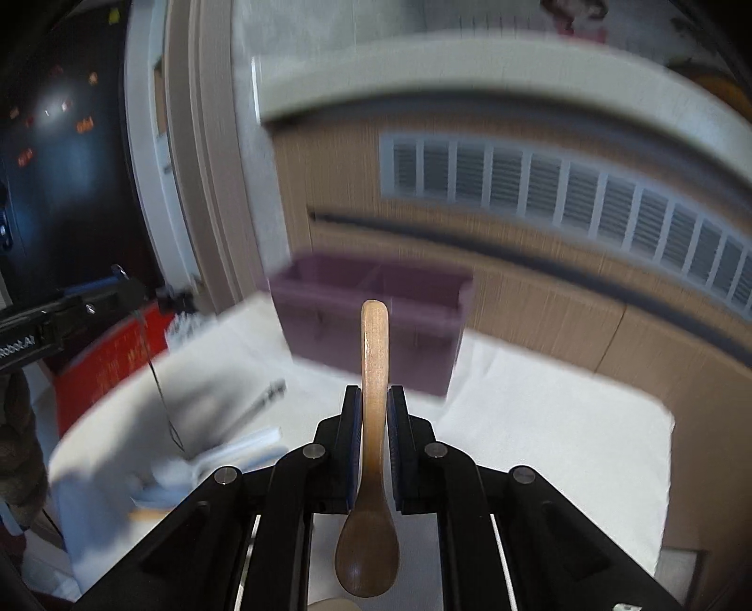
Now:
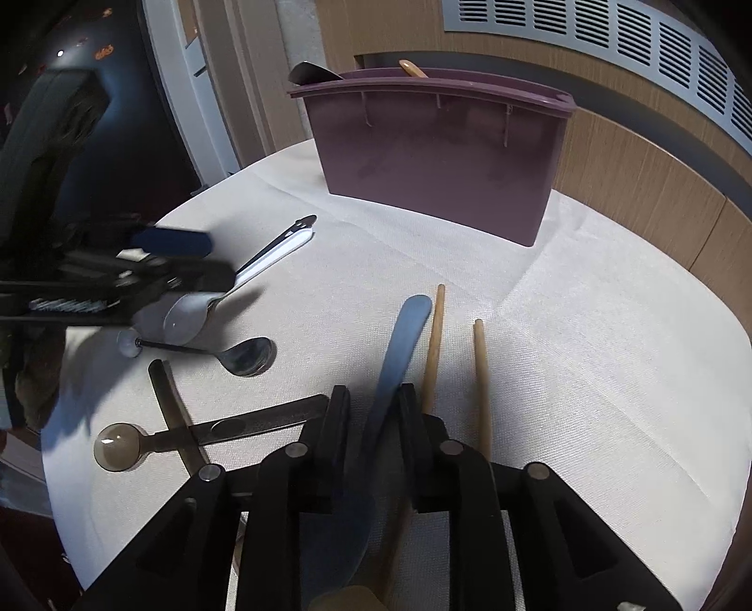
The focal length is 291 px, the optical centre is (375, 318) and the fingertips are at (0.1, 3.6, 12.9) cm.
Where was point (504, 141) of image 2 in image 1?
[415, 345]
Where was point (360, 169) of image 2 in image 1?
[315, 336]
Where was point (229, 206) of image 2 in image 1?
[215, 362]
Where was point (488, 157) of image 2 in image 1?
[406, 352]
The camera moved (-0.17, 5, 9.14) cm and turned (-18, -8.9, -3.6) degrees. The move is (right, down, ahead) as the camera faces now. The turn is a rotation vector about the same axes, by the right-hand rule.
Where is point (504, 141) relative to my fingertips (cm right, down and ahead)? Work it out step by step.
Match in image 1: (415, 345)
Lens distortion: too large to triangulate
Depth by eye ≈ 12.7 cm
Right of the camera ≈ 7.1 cm
Down from the camera ≈ -9.8 cm
Offset = (right, down, depth) - fingertips = (7.1, -9.8, 12.7) - (0.1, 3.6, 12.9) = (7.0, -13.4, -0.2) cm
Between the fingers? no
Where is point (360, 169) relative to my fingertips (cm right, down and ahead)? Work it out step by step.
Match in image 1: (315, 336)
Lens distortion: too large to triangulate
Depth by eye ≈ 20.3 cm
Right of the camera ≈ -1.2 cm
Down from the camera ≈ -11.4 cm
Offset = (right, down, depth) - fingertips = (-1.2, -11.4, 20.3) - (0.1, 3.6, 12.9) = (-1.3, -15.0, 7.4) cm
Between the fingers? no
